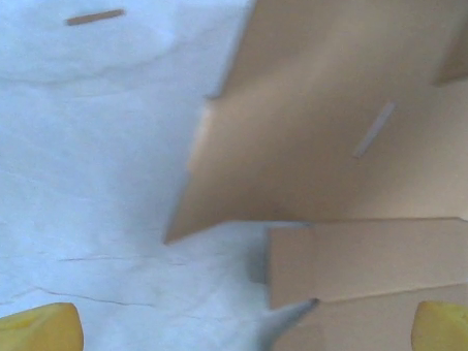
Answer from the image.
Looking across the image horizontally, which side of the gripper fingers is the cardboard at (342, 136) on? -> right
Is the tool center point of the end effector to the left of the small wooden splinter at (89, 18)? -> No.
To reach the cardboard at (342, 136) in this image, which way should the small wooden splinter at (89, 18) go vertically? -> down
